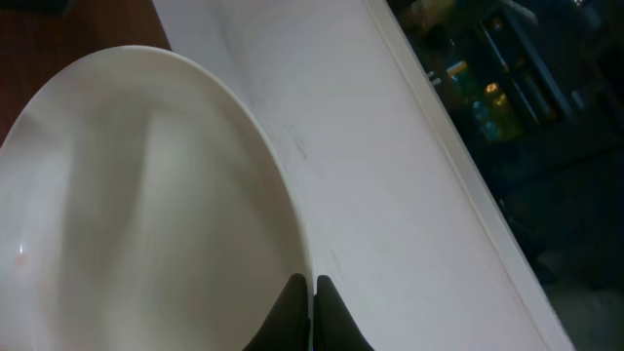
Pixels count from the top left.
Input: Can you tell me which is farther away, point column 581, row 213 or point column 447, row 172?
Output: Point column 581, row 213
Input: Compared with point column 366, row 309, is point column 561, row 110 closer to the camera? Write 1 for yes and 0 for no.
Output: 0
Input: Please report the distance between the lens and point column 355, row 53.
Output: 0.496 meters
